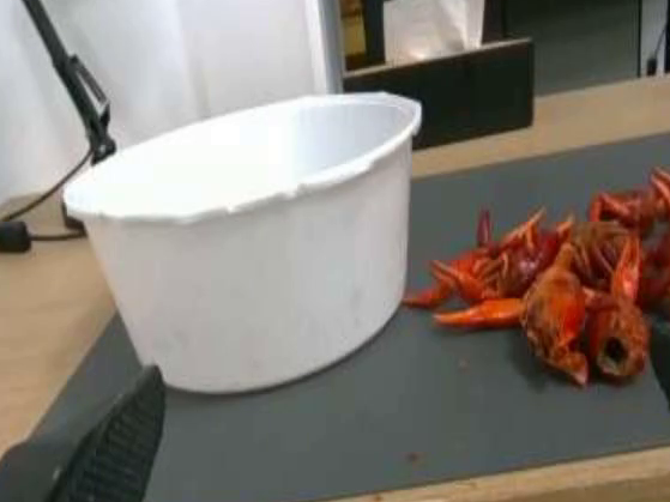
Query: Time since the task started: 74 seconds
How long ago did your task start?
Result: 74 seconds ago
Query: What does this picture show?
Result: It shows a white plastic tub next to a pile of red crayfish on a dark grey mat.
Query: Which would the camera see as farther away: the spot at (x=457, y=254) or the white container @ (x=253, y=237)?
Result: the spot at (x=457, y=254)
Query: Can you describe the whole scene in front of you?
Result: A white, open-topped tub stands on a dark grey mat laid over a light wooden surface, with a pile of red-orange crayfish to its right. Black gripper parts show at the edges of the view. Behind the tub are a black cable, a black stand and a dark box-like object with something pale above it.
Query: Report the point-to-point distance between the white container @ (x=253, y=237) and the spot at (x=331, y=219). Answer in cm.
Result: ~4.2 centimeters
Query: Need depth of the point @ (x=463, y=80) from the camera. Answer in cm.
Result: ~73.2 centimeters
